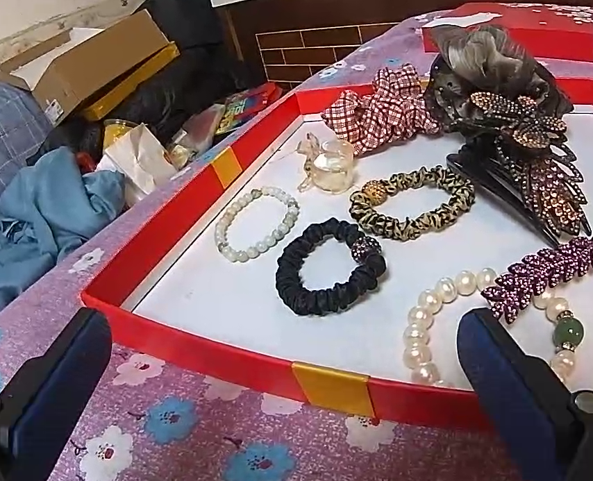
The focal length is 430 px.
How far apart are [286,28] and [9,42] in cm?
95.7

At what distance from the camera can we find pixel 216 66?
47.14 inches

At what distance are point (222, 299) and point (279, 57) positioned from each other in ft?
3.762

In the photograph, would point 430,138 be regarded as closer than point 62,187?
Yes

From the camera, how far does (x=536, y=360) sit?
8.3 centimetres

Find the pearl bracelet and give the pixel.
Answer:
(428, 316)

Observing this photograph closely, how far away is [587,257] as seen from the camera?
153mm

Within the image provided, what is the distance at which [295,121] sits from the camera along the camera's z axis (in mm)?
358

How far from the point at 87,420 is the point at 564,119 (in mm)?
351

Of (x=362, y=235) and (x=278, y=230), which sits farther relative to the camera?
(x=278, y=230)

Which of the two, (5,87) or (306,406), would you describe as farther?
(5,87)

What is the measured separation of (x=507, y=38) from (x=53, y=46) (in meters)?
1.468

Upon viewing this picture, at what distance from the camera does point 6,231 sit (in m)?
0.874

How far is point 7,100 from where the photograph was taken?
3.178ft

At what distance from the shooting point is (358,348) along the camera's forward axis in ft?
0.536

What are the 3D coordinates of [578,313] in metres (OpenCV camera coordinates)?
(0.114, 0.033, 0.144)

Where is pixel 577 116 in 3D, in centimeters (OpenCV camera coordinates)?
(21.8, -8.8, 26.7)

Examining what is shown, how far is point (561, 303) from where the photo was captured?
14.2 cm
